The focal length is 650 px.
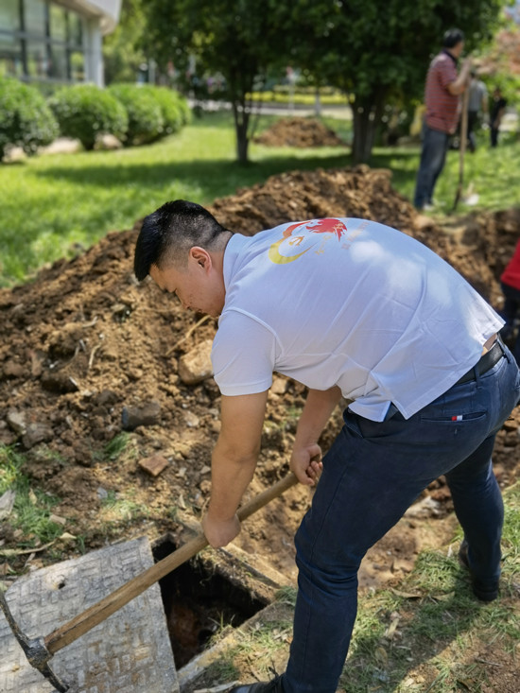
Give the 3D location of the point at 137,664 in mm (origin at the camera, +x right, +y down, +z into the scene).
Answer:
(-462, 1198, 2447)

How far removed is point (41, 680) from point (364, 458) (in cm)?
153

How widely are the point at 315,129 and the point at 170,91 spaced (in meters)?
4.74

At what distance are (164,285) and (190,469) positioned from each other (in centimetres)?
162

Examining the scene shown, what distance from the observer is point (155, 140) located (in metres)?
17.2

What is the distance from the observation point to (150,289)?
4188 mm

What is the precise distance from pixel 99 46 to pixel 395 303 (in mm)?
20645

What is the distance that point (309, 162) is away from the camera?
1262cm

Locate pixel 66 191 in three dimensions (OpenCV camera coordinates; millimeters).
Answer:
(-2610, -2093, 8758)

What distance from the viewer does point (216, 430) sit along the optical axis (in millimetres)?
3631

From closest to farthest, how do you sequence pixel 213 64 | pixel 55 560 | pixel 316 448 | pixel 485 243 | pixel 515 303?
pixel 316 448, pixel 55 560, pixel 515 303, pixel 485 243, pixel 213 64

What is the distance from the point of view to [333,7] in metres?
9.60

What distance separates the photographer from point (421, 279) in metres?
1.84

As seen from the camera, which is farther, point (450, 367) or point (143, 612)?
point (143, 612)

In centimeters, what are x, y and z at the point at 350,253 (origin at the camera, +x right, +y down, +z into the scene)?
(26, -26, 184)

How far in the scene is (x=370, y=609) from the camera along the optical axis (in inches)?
108

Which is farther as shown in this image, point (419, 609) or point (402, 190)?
point (402, 190)

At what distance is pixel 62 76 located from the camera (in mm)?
17781

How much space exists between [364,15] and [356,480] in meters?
9.18

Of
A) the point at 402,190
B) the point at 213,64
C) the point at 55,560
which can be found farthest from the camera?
the point at 213,64

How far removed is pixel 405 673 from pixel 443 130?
6519 mm

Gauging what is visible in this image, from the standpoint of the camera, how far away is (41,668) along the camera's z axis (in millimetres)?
2217

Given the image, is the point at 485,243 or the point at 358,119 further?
the point at 358,119
